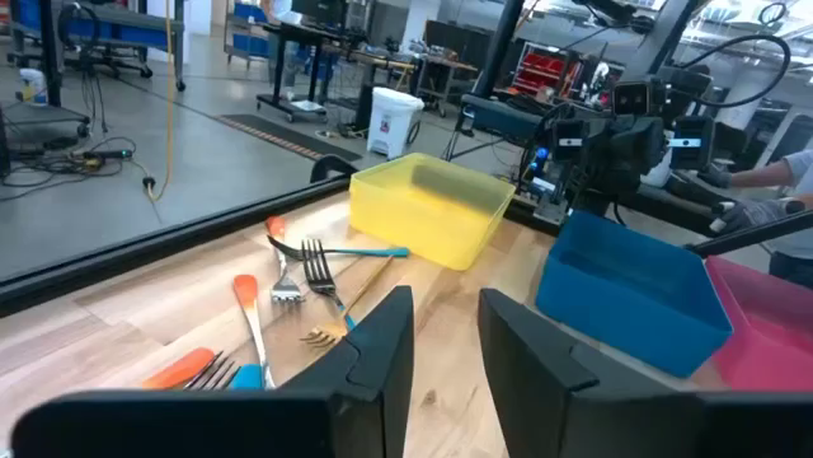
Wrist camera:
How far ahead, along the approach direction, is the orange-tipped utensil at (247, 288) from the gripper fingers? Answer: About 23.5 cm.
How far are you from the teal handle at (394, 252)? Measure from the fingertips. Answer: About 38.4 cm.
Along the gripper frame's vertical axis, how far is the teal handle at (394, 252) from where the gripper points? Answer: Down: 13.5 cm.
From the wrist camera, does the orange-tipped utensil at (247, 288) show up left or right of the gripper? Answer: Left.
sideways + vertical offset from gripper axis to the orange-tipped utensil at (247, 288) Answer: Left: 15.8 cm and down: 11.8 cm.
